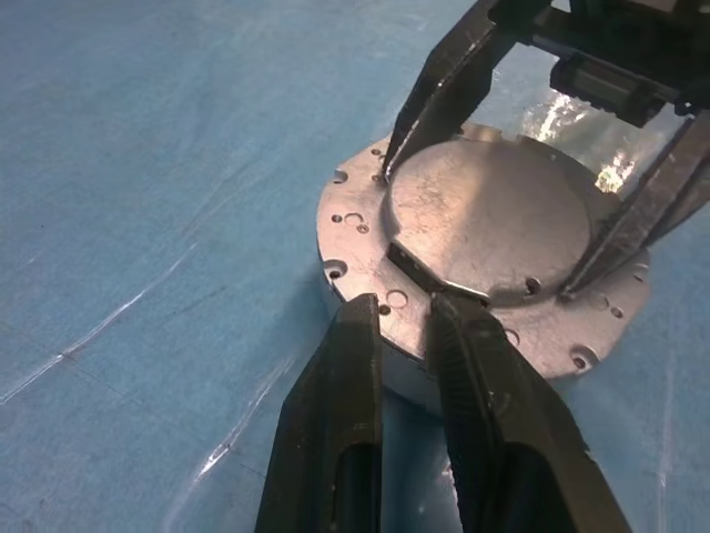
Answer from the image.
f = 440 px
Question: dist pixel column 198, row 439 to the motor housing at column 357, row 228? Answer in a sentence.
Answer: That's roughly 74 millimetres.

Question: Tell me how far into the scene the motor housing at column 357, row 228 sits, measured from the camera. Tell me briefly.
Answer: Estimated at 123 millimetres.

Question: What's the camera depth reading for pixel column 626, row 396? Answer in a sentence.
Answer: It's about 131 millimetres away.

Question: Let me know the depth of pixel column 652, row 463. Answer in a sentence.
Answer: The depth is 119 millimetres.

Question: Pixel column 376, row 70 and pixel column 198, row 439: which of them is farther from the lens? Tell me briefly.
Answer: Looks like pixel column 376, row 70.

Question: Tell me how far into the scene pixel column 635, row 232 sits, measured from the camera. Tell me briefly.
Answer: Roughly 101 millimetres from the viewpoint.

